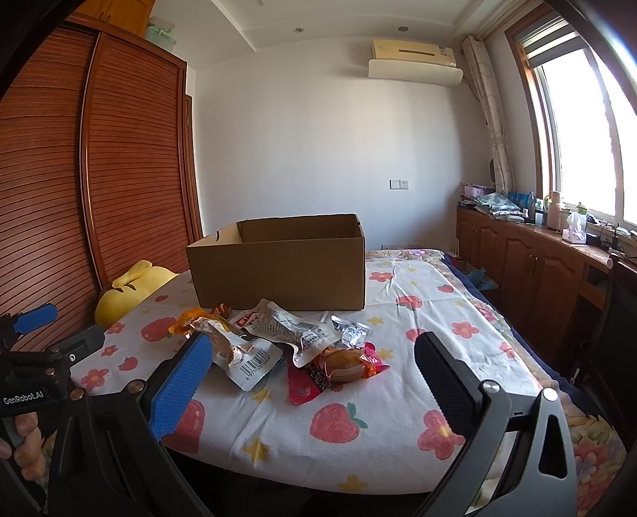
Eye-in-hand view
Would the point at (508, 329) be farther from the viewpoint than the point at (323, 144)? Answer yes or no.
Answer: no
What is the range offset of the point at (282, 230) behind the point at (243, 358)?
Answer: about 31 cm
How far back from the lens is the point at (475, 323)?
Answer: about 28 cm
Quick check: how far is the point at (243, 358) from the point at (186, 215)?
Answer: about 118 cm
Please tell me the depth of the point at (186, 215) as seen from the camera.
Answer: about 117 cm
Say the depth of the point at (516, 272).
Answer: about 105 cm
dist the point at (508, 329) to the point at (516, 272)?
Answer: about 73 cm
